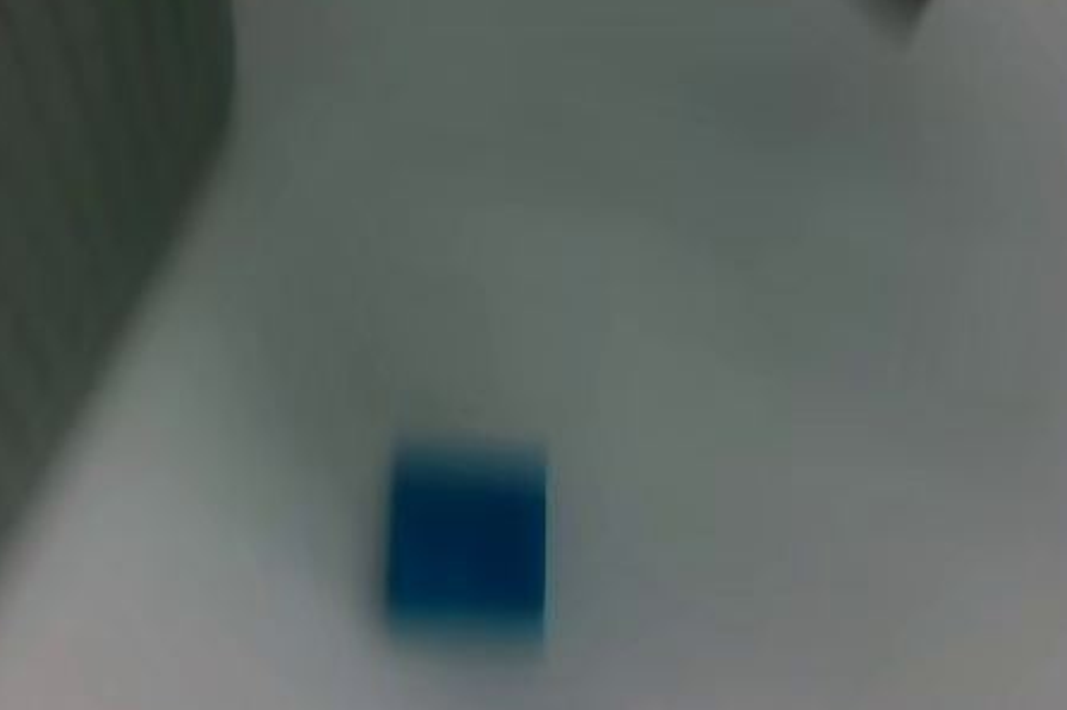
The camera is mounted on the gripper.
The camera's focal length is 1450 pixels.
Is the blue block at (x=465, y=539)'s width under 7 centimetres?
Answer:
Yes.
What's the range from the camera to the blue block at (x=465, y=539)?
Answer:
Around 303 millimetres.
